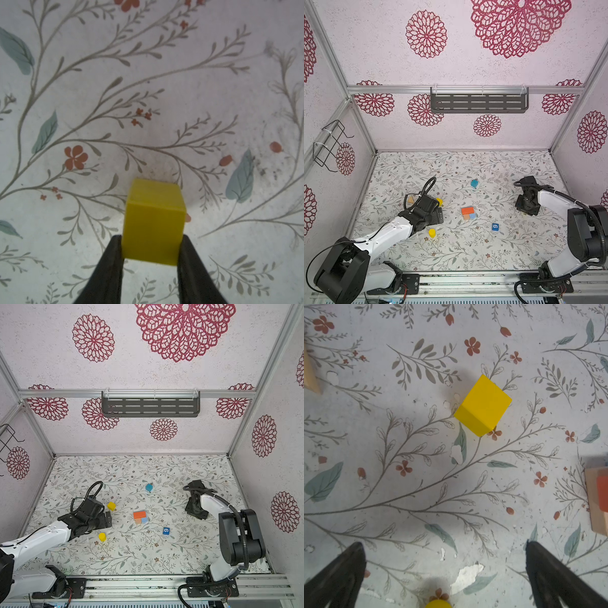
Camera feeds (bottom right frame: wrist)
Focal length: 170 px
- hand lateral shift for the yellow cube seen at (482, 405): 2.8 cm right.
- distance from camera to the yellow cube seen at (482, 405): 12.9 cm.
- the tan block seen at (605, 517) z distance from camera: 15.9 cm.
- the tan block seen at (605, 517) horizontal side vs hand: Right.
